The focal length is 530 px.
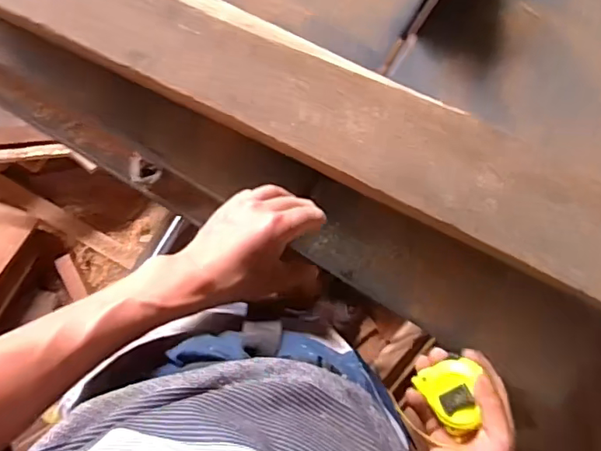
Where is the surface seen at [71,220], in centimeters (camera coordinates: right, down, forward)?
(-54.9, -1.5, 129.6)

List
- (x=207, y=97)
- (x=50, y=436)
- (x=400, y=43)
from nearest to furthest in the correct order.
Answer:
(x=50, y=436) → (x=207, y=97) → (x=400, y=43)

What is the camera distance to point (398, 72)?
2.150 feet

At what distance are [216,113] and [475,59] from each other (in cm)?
34.2

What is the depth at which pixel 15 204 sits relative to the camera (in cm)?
126.7

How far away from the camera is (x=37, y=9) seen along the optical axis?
54.4 centimetres

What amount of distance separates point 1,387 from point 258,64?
369 millimetres

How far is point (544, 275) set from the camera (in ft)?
1.917

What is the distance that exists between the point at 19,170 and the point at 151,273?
97.9 centimetres

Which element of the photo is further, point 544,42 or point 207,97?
point 544,42

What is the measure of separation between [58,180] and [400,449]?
1.132m

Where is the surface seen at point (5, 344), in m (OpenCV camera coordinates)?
(-0.206, 0.082, 0.384)

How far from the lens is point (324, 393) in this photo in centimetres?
37.1

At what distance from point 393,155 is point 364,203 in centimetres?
10.9

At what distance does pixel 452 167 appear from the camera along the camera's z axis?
22.55 inches

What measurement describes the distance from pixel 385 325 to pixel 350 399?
99.5cm

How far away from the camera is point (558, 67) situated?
25.88 inches

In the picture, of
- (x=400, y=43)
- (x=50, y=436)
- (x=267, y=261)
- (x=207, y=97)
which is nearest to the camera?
(x=50, y=436)

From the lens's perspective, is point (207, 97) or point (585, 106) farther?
point (585, 106)

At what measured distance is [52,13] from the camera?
546 millimetres

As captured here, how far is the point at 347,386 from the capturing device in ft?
1.265

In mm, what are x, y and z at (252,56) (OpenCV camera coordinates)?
(-51, -179, 553)

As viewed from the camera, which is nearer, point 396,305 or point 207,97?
point 207,97
